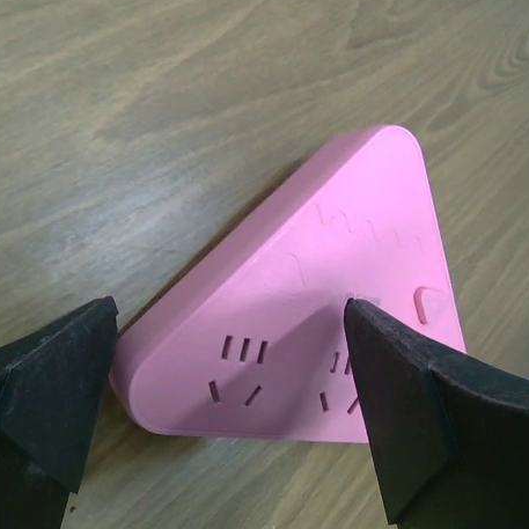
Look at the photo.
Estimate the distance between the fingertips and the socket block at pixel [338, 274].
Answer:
approx 3.8 cm
